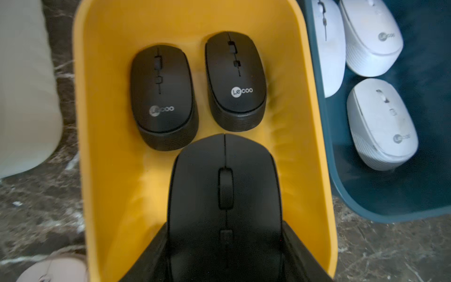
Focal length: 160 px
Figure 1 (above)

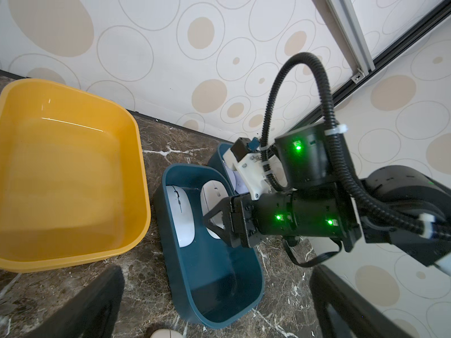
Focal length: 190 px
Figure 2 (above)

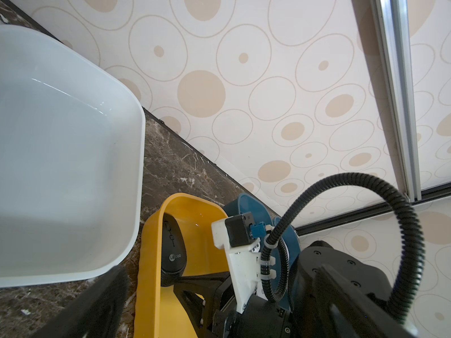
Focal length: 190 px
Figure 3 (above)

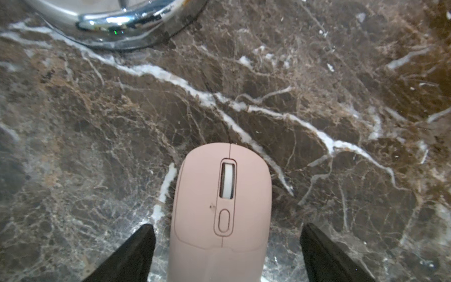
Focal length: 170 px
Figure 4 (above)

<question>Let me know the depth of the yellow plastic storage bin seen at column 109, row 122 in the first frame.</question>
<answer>Depth: 12 cm.</answer>
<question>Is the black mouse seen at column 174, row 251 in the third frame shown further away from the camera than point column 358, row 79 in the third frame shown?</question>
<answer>no</answer>
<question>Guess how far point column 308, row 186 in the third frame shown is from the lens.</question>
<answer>Somewhere near 68 cm.</answer>
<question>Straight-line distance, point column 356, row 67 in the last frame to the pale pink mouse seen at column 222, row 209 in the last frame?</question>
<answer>They're about 15 cm apart.</answer>
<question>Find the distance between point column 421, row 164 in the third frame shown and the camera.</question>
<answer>Looks like 60 cm.</answer>
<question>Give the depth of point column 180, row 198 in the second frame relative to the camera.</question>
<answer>I'd say 36 cm.</answer>
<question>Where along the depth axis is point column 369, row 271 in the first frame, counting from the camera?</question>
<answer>18 cm or so.</answer>
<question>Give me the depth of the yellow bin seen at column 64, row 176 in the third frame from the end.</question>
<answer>It's roughly 26 cm from the lens.</answer>
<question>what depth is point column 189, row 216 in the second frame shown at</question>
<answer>About 35 cm.</answer>
